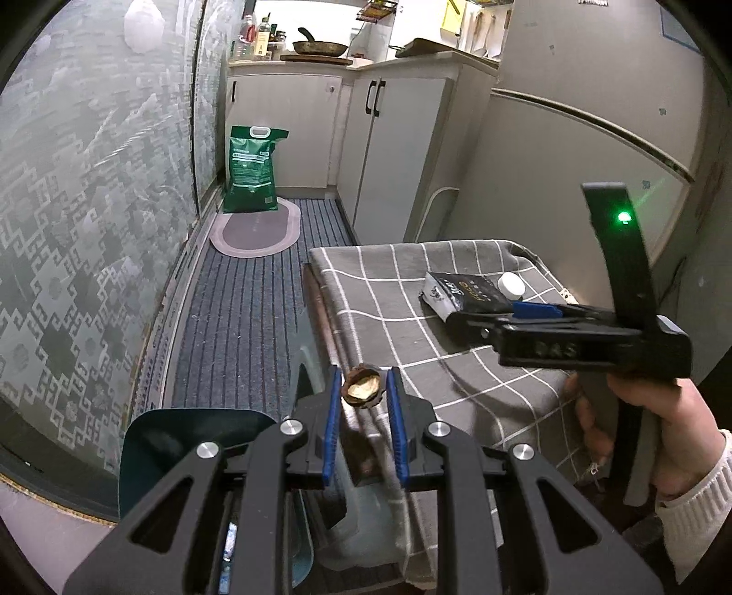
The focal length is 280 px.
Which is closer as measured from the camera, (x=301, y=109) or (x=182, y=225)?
(x=182, y=225)

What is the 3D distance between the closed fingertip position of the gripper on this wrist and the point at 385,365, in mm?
54

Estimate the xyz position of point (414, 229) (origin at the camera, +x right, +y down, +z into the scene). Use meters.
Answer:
(0.118, -0.174, 0.635)

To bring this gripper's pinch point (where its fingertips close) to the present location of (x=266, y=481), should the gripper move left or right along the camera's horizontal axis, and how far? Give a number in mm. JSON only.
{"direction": "left", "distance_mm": 24}

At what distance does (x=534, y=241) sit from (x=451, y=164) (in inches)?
10.60

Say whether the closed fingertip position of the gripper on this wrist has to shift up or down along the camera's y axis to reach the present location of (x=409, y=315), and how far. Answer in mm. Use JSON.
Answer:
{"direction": "up", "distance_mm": 25}

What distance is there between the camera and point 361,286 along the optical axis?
22.3cm

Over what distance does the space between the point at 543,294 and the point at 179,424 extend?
47.5 centimetres

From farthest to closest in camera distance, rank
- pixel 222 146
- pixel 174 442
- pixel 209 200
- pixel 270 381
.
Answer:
pixel 222 146 → pixel 209 200 → pixel 270 381 → pixel 174 442

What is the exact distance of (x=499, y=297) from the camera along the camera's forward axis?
0.742ft

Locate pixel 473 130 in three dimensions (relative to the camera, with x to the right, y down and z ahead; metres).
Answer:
(0.221, -0.348, 0.455)

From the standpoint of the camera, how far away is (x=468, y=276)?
245 millimetres

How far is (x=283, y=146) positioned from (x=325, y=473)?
1417mm

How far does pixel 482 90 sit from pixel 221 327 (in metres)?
0.865

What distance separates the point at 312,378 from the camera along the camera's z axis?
25.2 cm

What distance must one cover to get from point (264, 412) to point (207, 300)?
0.416 meters

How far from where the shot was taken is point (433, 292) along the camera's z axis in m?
0.220

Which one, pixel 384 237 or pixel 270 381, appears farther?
pixel 384 237

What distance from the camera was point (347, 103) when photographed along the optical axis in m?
1.083

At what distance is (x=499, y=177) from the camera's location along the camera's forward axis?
16.25 inches

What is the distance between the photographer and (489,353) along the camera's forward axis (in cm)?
20.9

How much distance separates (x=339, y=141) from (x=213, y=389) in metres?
1.215

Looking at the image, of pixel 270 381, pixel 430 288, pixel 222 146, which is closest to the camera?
pixel 430 288

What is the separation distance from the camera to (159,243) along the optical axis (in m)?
0.561

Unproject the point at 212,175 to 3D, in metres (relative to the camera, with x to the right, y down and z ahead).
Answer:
(-0.736, -0.625, 1.129)

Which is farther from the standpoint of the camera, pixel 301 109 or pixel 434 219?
pixel 301 109

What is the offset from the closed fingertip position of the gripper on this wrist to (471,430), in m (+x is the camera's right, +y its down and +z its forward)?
(0.061, 0.036, 0.008)
